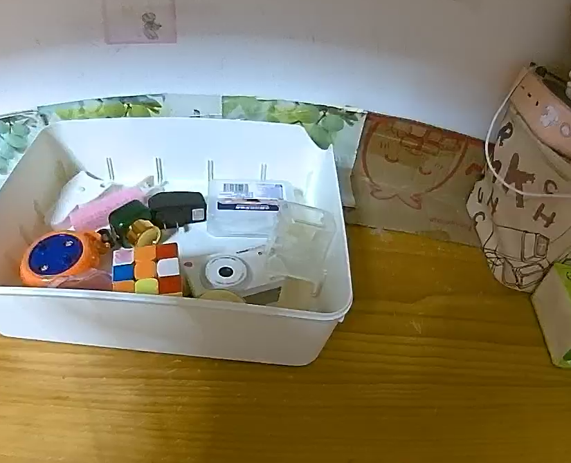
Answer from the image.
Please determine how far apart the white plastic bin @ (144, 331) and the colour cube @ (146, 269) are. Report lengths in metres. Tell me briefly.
I'd say 0.051 metres.
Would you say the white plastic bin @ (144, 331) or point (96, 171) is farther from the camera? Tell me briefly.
Point (96, 171) is deeper.
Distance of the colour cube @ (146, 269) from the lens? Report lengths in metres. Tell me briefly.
Approximately 0.319 metres.
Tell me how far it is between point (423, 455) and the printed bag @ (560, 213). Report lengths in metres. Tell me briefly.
Approximately 0.270 metres.
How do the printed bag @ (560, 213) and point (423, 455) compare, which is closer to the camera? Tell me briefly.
Looks like point (423, 455).
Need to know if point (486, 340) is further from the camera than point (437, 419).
yes
